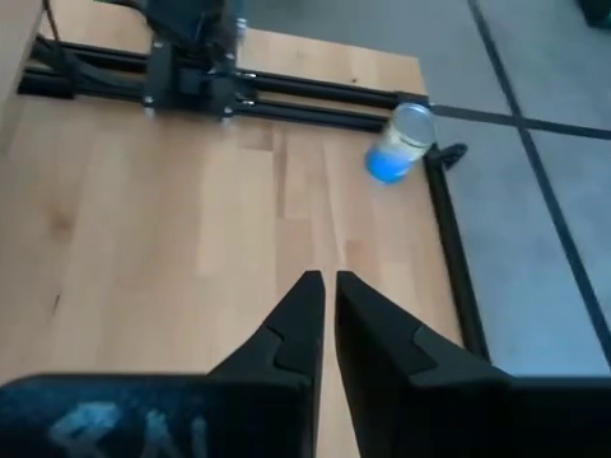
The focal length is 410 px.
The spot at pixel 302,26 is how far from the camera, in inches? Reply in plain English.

The estimated depth of the spot at pixel 302,26 from the camera is 80.6 inches.

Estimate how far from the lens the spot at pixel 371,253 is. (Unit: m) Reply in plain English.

Looking through the camera, the spot at pixel 371,253 is about 0.556 metres away.

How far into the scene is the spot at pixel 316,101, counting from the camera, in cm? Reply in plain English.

Relative to the camera, the spot at pixel 316,101 sits at a depth of 65.2 centimetres.

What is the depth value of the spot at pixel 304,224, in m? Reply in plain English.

The estimated depth of the spot at pixel 304,224 from the camera is 0.549 metres.

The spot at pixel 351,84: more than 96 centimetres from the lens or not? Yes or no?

No.

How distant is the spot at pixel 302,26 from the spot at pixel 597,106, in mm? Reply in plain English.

Taking depth into account, the spot at pixel 597,106 and the spot at pixel 302,26 are 1759 millimetres apart.

